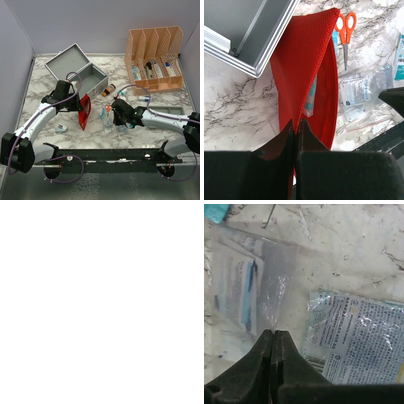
i need the depth for point (x=235, y=357)
Approximately 21.5 cm

From the camera's point of view, is the printed foil packet at (x=360, y=338) more than 45 cm away? (Y/N)
N

How far is point (x=304, y=369) from where the picture was taken?
Approximately 9.1 cm

